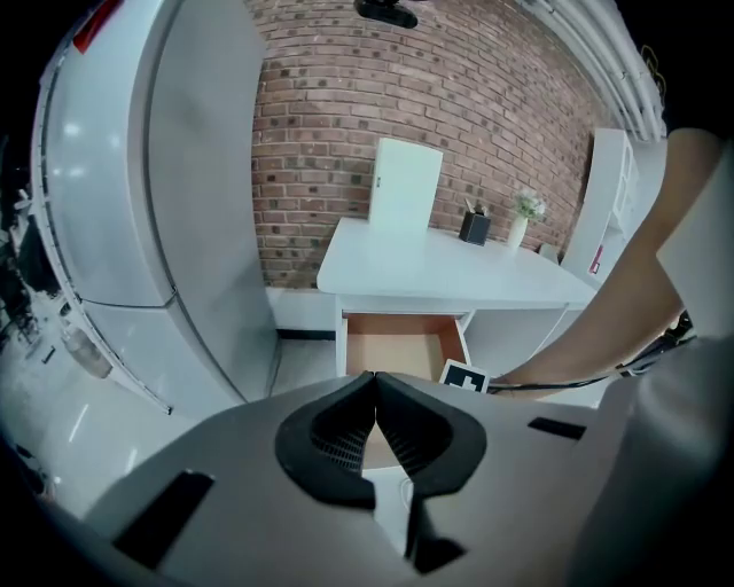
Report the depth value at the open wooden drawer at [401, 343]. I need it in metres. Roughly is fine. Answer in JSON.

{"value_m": 0.46}

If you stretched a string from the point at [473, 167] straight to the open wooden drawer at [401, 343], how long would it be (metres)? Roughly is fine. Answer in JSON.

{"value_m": 0.87}

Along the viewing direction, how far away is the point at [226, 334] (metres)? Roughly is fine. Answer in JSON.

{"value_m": 0.45}

